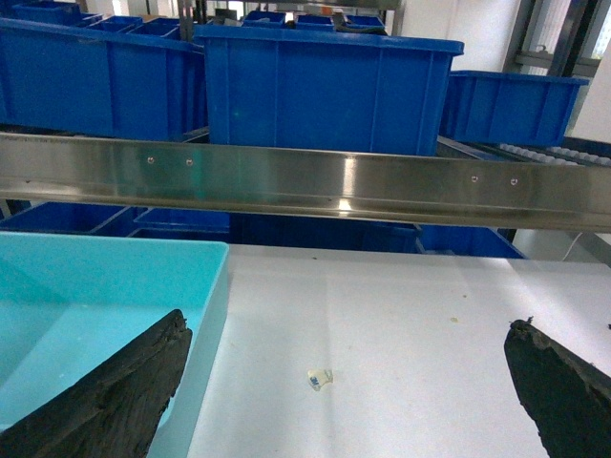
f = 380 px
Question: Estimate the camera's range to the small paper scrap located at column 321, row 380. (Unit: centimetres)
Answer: 40.5

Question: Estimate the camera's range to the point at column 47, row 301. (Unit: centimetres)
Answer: 47.7

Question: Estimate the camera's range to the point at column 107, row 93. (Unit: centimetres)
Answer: 63.3

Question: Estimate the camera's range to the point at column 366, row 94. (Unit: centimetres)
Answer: 51.3

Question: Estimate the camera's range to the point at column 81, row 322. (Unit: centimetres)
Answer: 45.3

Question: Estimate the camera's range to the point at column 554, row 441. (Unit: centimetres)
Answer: 8.3

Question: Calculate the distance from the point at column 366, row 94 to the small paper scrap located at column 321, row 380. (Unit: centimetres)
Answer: 36.5

